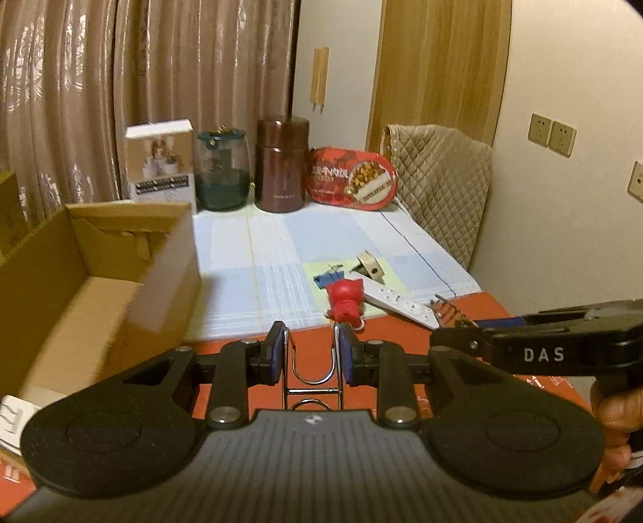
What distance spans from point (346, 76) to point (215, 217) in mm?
578

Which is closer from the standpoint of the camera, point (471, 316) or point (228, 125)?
point (471, 316)

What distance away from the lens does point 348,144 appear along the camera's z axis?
0.844 m

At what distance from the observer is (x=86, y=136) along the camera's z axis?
1093mm

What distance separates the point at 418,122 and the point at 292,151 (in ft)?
1.328

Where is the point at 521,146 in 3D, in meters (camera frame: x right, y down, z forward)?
(0.670, -0.349, 0.746)

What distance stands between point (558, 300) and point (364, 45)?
0.928m

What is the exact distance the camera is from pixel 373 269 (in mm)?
437

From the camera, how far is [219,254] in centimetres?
48.2

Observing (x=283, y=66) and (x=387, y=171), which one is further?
(x=283, y=66)

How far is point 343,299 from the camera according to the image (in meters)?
0.371

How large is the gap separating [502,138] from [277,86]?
1.053 m

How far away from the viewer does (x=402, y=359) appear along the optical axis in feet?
0.287

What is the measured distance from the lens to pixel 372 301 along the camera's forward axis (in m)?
0.401

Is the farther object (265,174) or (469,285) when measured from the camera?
(265,174)

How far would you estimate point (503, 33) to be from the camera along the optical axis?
62.4 centimetres

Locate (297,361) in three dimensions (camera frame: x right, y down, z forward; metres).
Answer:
(-0.018, 0.119, 0.321)

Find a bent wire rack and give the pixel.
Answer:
(313, 391)

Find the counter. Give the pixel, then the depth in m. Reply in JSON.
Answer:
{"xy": [257, 265], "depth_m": 0.466}
